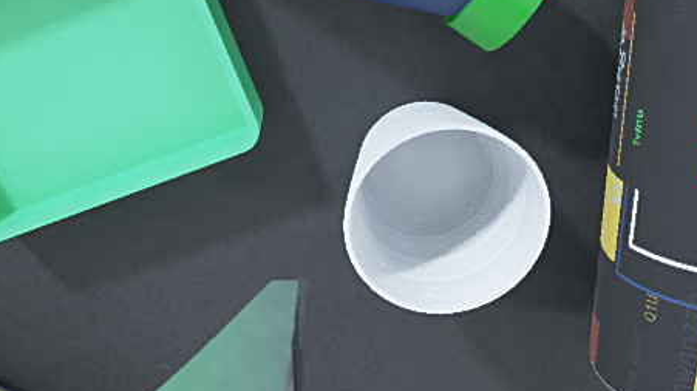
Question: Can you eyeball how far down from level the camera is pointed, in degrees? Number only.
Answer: 68

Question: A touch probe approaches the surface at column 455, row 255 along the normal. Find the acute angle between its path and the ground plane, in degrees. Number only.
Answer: 8

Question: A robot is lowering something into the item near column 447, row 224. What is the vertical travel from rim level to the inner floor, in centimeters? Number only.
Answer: 4.3

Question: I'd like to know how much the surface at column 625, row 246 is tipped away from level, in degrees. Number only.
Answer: 77

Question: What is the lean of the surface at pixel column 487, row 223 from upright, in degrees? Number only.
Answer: 8

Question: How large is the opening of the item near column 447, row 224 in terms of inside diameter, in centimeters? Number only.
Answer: 5.0

